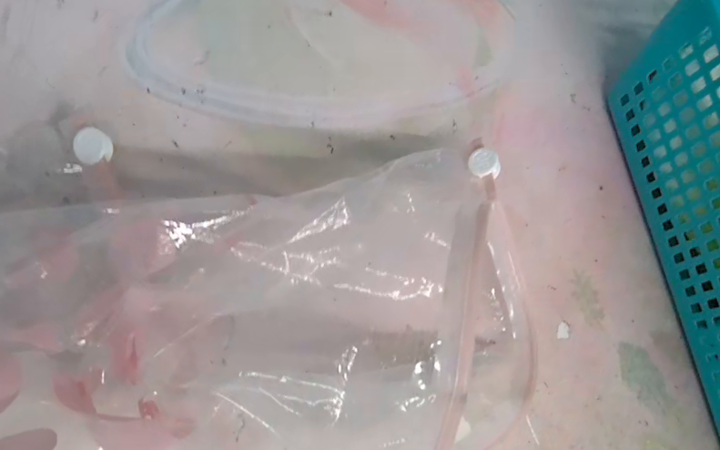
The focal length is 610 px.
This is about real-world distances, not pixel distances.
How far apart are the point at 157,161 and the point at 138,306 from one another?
7.0 cm

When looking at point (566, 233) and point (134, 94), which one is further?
point (566, 233)

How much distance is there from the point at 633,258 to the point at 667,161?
61 millimetres

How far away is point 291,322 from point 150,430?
0.084 meters

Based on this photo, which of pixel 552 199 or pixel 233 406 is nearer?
pixel 233 406

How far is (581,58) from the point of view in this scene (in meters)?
0.463

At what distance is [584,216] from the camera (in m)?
0.419

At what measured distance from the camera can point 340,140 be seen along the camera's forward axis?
352 mm

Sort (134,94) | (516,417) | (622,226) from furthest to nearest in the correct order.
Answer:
(622,226), (516,417), (134,94)

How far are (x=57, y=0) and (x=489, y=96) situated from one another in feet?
0.850

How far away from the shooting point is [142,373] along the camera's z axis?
10.53 inches

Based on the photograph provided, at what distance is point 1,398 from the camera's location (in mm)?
240

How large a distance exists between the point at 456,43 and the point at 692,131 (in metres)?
0.150

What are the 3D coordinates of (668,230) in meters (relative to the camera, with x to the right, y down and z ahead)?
(0.197, 0.006, 0.416)

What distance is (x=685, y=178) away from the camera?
0.400 m

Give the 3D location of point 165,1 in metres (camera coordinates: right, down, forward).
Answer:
(-0.106, -0.110, 0.331)

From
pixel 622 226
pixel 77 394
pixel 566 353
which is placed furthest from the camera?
pixel 622 226

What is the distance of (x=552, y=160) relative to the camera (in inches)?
16.56

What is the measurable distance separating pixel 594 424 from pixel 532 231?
0.378ft

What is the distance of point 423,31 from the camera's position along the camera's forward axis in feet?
1.326

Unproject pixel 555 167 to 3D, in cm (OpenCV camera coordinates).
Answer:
(12.6, -3.3, 42.0)

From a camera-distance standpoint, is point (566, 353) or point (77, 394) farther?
point (566, 353)

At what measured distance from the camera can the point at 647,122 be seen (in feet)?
1.383
